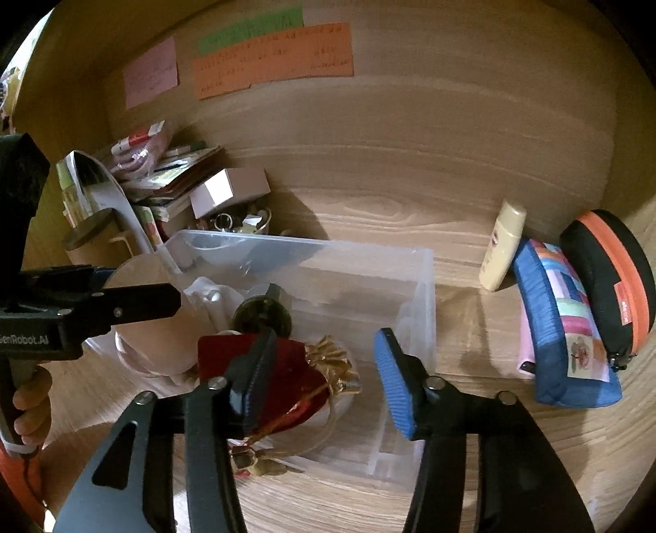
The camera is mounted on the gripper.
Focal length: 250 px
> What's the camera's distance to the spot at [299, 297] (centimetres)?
It's roughly 25.7 cm from the lens.
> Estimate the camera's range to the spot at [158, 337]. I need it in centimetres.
The spot at [158, 337] sits about 13.2 cm away.
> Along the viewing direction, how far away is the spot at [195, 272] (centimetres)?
Maybe 27.7 cm.
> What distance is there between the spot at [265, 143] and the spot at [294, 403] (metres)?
approx 0.275 m
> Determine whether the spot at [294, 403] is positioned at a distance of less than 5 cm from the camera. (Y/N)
N
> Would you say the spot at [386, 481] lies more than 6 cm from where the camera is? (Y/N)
Y
